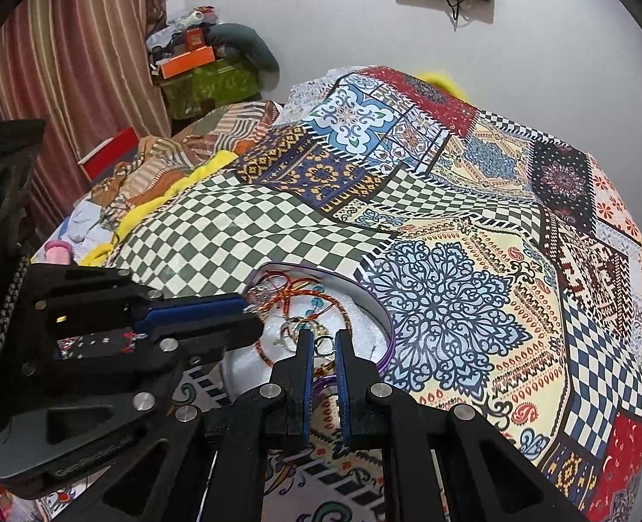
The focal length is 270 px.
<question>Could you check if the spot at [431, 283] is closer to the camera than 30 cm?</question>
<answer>Yes</answer>
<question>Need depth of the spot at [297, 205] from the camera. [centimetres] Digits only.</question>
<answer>28.0</answer>
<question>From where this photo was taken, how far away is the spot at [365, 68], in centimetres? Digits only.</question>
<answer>46.5</answer>
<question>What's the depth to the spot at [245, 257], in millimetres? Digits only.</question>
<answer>223</answer>
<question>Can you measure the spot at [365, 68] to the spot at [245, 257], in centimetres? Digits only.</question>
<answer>50.6</answer>
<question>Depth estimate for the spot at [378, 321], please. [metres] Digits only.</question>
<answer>0.148</answer>
